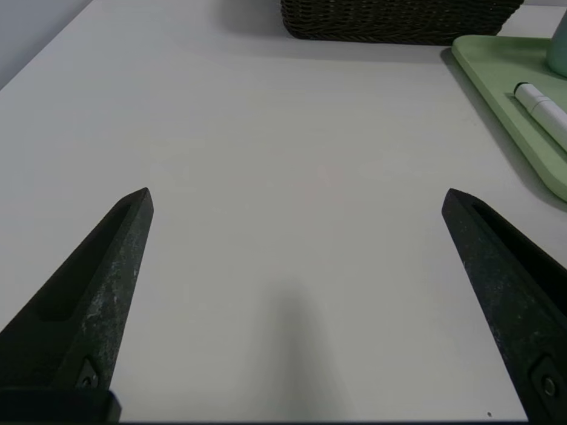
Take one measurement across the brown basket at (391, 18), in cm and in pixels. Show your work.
Real size ≈ 23.4 cm
Edges: (283, 19), (507, 19)
Apparent size = 507 - 283 = 224 px
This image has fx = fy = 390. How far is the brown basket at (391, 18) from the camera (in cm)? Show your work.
Distance = focal length · real size / apparent size = 390 · 23.4 / 224 = 40.7 cm
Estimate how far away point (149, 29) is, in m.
0.44
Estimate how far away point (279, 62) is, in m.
0.39
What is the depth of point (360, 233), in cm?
23.6
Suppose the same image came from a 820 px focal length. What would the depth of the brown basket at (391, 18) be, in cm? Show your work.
Distance = focal length · real size / apparent size = 820 · 23.4 / 224 = 85.7 cm
